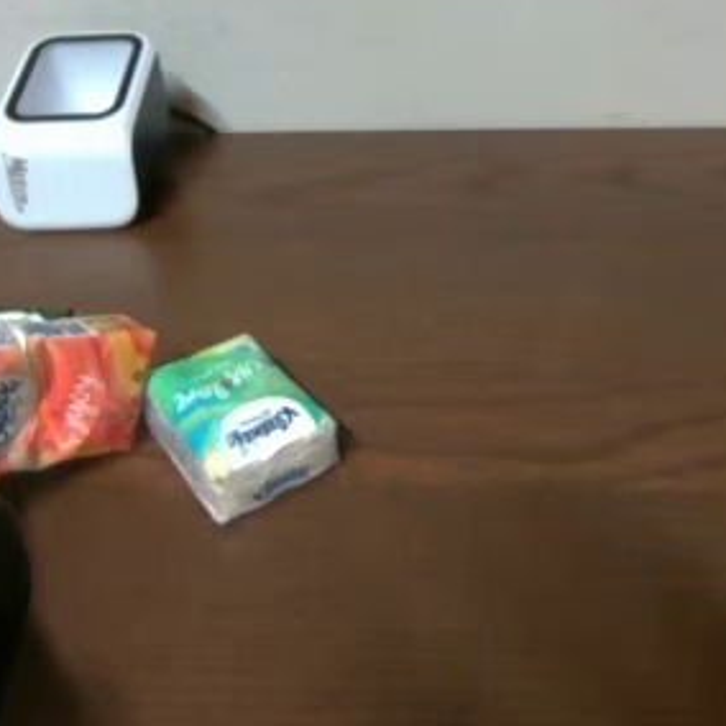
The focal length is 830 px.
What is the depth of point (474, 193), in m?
0.528
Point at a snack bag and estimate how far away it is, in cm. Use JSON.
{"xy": [37, 377], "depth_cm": 30.7}
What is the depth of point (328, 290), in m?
0.440
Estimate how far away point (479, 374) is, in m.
0.377
